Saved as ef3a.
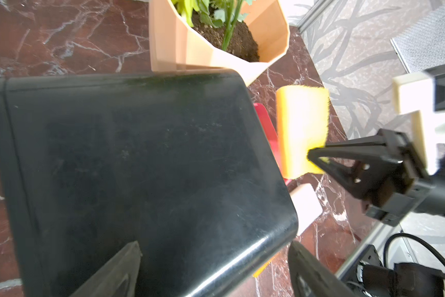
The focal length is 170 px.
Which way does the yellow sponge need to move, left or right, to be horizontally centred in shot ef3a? left
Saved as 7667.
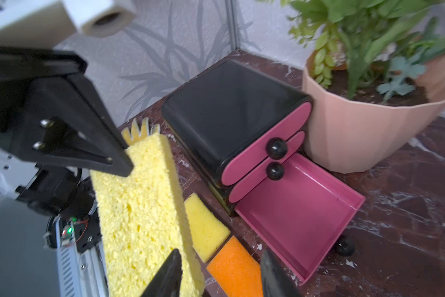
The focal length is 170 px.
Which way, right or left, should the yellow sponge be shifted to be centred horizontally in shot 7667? right
